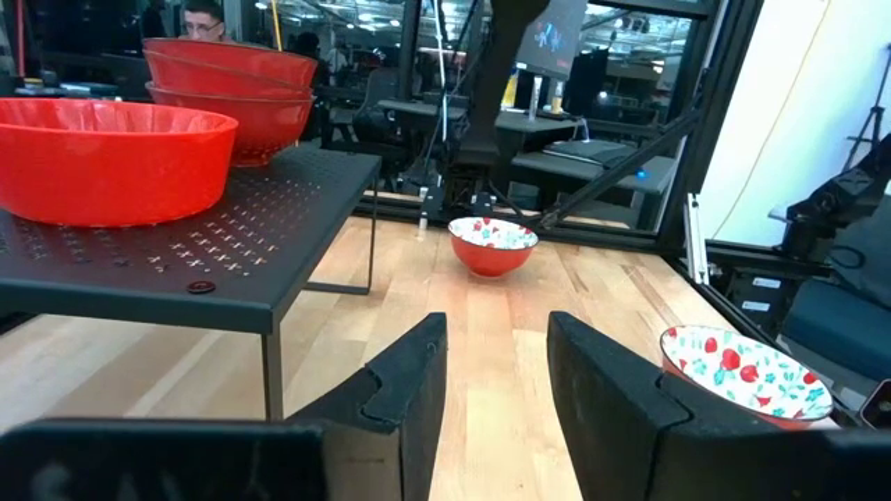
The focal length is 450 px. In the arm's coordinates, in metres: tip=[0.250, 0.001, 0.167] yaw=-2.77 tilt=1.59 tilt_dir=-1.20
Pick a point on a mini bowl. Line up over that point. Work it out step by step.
Mini bowl: at (499, 249)
Spot straight below the gripper: below the image
Offset right in the image: about 0.066 m
Offset up in the image: about 0.423 m
Image right, in the arm's axes = (cos(yaw), sin(yaw)) = (cos(-2.77), sin(-2.77)) = (-0.932, -0.363)
Image up, in the arm's axes = (-sin(yaw), cos(yaw)) = (0.363, -0.932)
Move = offset right * image right + offset up * image up = 0.066 * (-0.932, -0.363) + 0.423 * (0.363, -0.932) = (0.092, -0.418) m
Goal = tip + move = (0.250, 0.001) + (0.092, -0.418) = (0.342, -0.417) m
Distance to move = sqrt(0.092^2 + (-0.418)^2) = 0.428 m
Lined up to begin with (within 0.02 m)? 0.428 >= 0.02, so no
